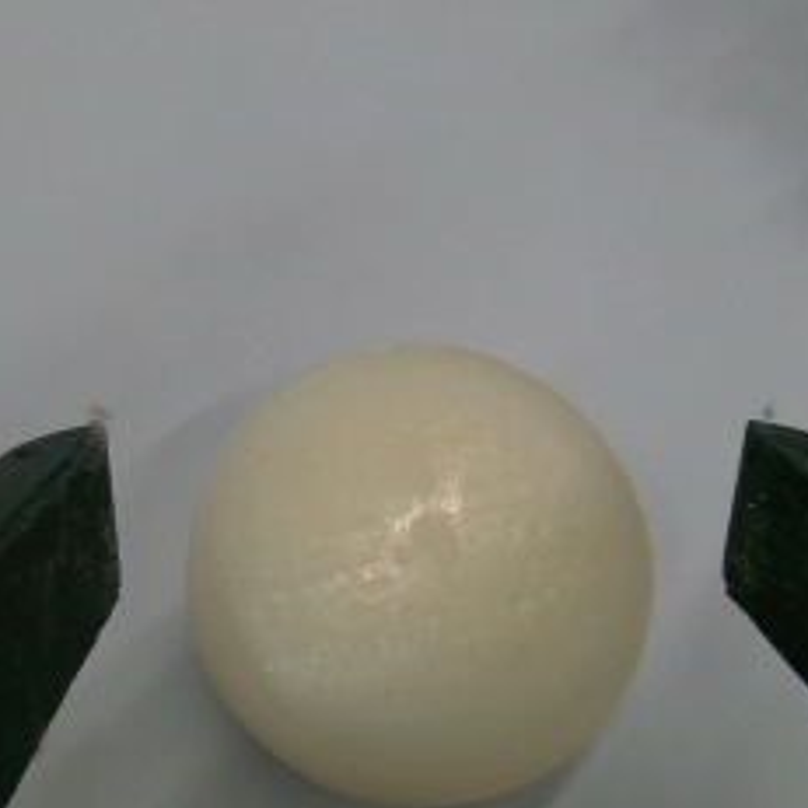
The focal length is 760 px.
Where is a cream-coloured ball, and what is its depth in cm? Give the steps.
Position in the image: (421, 557)
Edge pixels: (190, 577), (648, 577)
Apparent size = 648 - 190 = 458 px
Physical size ≈ 6.4 cm
Depth = focal length × physical size / apparent size = 760 × 6.4 / 458 = 10.6 cm
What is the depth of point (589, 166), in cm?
19.2
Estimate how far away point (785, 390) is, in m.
0.160
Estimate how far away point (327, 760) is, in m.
0.096
